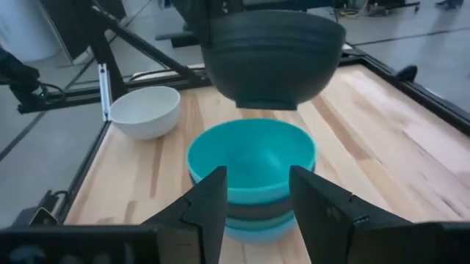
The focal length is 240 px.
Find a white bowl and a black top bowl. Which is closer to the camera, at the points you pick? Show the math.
White bowl: at (144, 112), depth ≈ 57.1 cm
Black top bowl: at (272, 55), depth ≈ 19.3 cm
Comparison: 19.3 < 57.1
Closer to the camera: black top bowl
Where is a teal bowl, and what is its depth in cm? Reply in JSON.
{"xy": [257, 146], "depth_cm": 35.2}
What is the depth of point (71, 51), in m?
3.357
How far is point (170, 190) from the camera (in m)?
0.408
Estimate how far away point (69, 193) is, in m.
0.416
